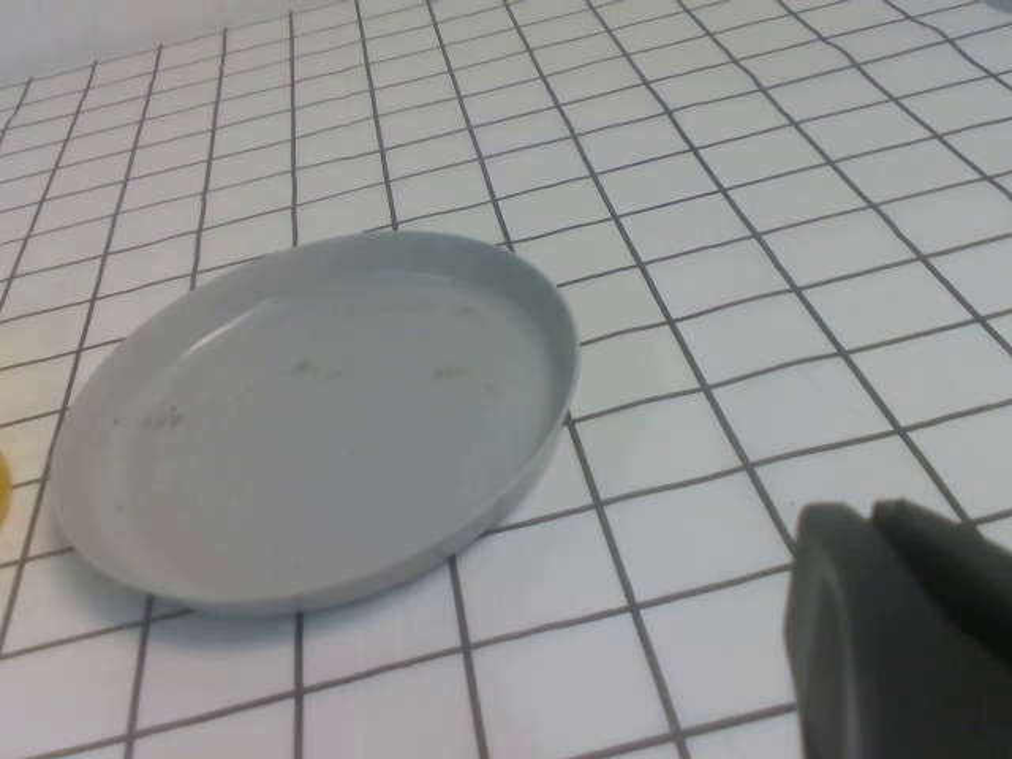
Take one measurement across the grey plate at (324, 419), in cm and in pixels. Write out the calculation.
Actual span ≈ 18.7 cm
Opposite edges: (55, 513), (576, 339)
Span in pixels = √((576 − 55)² + (513 − 339)²) = 549 px
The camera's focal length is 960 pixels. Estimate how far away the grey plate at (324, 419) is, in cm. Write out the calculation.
Depth = focal length × actual span ÷ span in pixels = 960 × 18.7 ÷ 549 = 32.7 cm
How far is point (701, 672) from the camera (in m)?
0.256
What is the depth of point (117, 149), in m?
0.575
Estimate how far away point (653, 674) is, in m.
0.258
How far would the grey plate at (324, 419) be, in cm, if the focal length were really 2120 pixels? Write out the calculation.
Depth = focal length × actual span ÷ span in pixels = 2120 × 18.7 ÷ 549 = 72.2 cm
